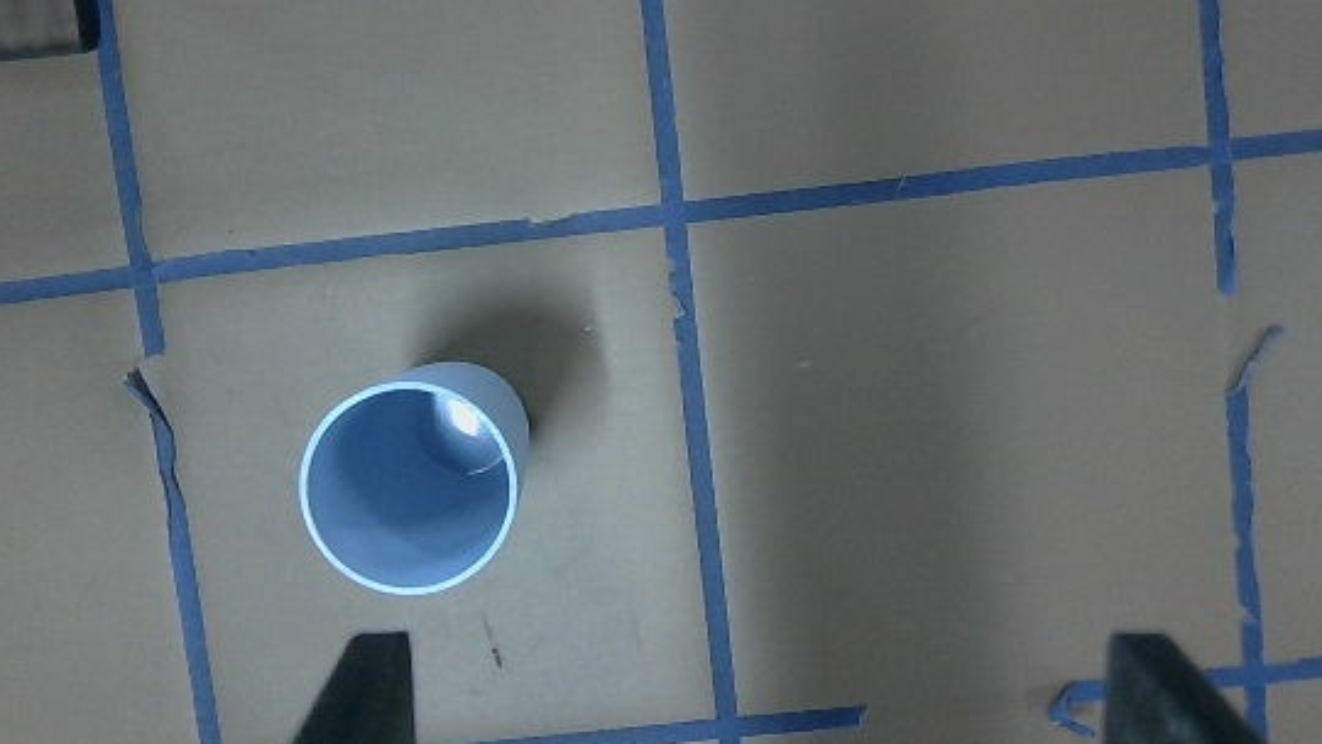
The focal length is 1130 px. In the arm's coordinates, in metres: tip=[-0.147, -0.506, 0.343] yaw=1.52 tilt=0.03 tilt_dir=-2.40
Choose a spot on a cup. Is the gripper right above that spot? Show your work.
Cup: at (414, 463)
Where the gripper would land: (710, 318)
Error right in the picture: about -0.132 m
Error up in the picture: about -0.062 m
Picture right, in the arm's axes = (cos(yaw), sin(yaw)) = (cos(1.52), sin(1.52)) = (0.051, 0.999)
Picture up, in the arm's axes = (-sin(yaw), cos(yaw)) = (-0.999, 0.051)
Move = error right * picture right + error up * picture up = -0.132 * (0.051, 0.999) + (-0.062) * (-0.999, 0.051) = (0.055, -0.135) m
New position = tip + move = (-0.147, -0.506) + (0.055, -0.135) = (-0.092, -0.641) m
Distance to move = sqrt(0.055^2 + (-0.135)^2) = 0.146 m
Lined up (within 0.02 m)? 0.146 >= 0.02, so no
